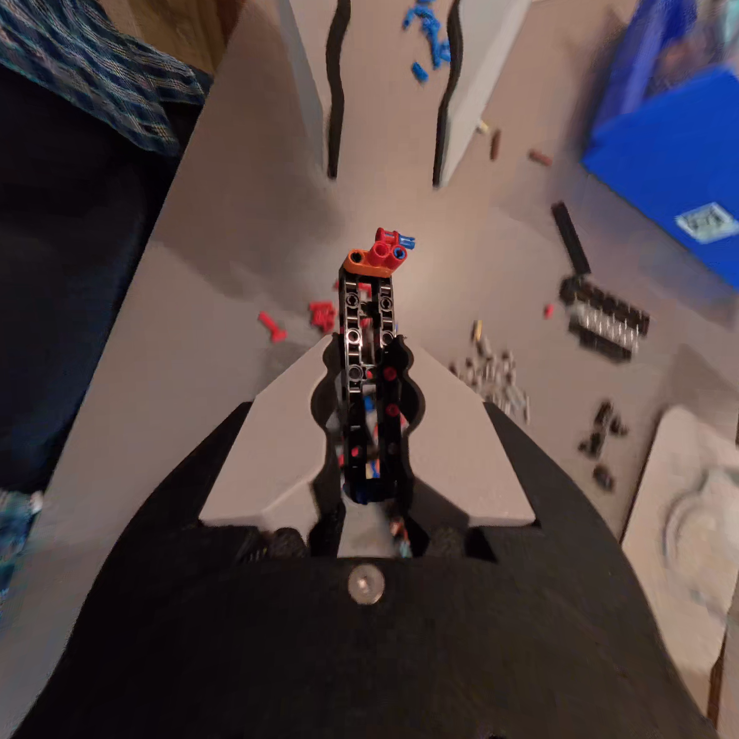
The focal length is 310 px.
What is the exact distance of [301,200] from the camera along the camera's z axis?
215 mm

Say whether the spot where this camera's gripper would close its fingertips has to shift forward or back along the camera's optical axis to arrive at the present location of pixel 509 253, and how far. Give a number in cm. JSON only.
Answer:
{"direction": "forward", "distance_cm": 11.3}

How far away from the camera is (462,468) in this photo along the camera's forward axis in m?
0.073

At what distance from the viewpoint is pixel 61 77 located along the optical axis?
0.438 feet

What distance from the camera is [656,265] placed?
12.54 inches

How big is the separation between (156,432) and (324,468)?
0.524ft

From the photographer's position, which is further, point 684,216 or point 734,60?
point 684,216

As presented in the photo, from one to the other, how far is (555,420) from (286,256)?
0.257 metres

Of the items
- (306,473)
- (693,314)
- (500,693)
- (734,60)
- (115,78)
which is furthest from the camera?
(693,314)

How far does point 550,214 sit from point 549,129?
80 millimetres

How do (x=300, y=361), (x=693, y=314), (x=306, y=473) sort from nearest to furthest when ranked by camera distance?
(x=306, y=473) < (x=300, y=361) < (x=693, y=314)

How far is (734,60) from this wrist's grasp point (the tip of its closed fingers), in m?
0.362

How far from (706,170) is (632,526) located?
12.19 inches

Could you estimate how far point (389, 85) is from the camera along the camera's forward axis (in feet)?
0.785

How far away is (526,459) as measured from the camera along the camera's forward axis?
76mm

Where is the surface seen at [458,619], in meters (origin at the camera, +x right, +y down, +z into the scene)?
(0.013, 0.037, 0.046)

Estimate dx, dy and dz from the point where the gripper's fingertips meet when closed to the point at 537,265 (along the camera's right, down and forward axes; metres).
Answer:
(0.147, -0.077, 0.121)

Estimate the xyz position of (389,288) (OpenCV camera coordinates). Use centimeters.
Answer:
(0.9, -3.8, 14.4)

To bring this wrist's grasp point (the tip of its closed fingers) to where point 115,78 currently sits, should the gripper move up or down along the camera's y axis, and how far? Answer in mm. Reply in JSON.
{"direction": "up", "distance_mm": 141}

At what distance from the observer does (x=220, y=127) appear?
0.661 ft

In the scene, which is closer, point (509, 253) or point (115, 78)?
point (115, 78)

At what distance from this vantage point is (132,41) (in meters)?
0.259

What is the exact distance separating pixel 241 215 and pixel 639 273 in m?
0.370

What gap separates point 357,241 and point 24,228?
17.1cm

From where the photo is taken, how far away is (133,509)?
7.00 inches

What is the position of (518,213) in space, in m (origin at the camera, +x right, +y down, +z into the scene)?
(0.130, -0.136, 0.270)

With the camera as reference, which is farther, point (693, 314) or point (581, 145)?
point (693, 314)
